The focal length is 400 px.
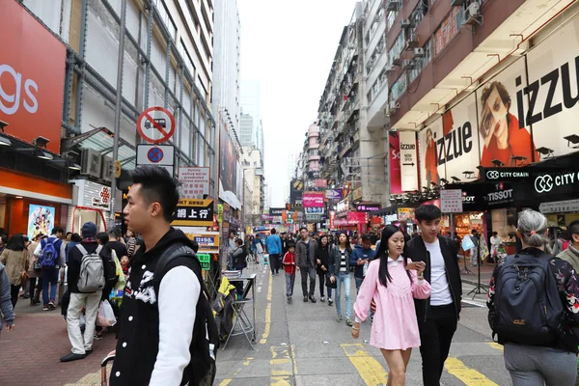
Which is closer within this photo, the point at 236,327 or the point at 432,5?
the point at 236,327

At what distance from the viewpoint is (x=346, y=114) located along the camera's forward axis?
47406mm

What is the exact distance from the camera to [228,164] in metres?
48.9

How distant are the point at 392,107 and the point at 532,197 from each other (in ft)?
47.5

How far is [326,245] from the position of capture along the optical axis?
34.8 feet

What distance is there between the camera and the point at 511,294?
2.72m

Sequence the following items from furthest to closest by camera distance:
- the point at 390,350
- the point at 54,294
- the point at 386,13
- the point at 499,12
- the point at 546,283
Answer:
1. the point at 386,13
2. the point at 499,12
3. the point at 54,294
4. the point at 390,350
5. the point at 546,283

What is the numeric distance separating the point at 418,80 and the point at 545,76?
940 centimetres

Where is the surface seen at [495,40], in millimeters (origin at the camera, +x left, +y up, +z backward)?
(-7892, 5859, -15406)

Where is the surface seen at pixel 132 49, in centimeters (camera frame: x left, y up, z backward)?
(763, 697, -1956)

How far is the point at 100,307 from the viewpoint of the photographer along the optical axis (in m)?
6.70

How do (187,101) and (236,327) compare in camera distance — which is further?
(187,101)

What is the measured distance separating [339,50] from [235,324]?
53.6 meters

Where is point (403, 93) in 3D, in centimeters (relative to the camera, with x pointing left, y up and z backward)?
(-731, 638, -2570)

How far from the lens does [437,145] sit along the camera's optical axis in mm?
24516

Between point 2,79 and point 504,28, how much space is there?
619 inches

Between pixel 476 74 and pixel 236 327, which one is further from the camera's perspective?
pixel 476 74

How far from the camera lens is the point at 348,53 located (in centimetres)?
4866

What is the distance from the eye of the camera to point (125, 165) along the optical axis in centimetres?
1986

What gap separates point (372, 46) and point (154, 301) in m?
40.5

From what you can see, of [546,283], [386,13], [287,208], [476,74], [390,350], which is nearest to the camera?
[546,283]

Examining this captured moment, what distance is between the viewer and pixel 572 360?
2.71m

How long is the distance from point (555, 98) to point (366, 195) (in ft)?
86.3
